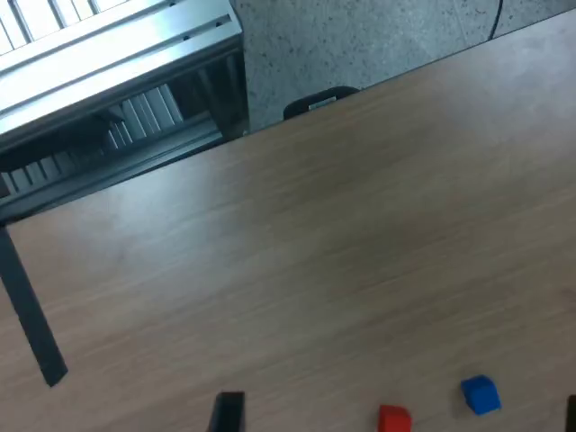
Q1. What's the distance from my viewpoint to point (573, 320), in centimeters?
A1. 55.8 cm

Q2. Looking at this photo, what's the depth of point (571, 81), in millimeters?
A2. 547 mm

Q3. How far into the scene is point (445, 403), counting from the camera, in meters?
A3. 0.554 m

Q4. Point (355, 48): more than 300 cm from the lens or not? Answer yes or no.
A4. No

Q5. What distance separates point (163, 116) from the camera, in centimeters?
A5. 108.3 cm

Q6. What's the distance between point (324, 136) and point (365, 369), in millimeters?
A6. 234 mm

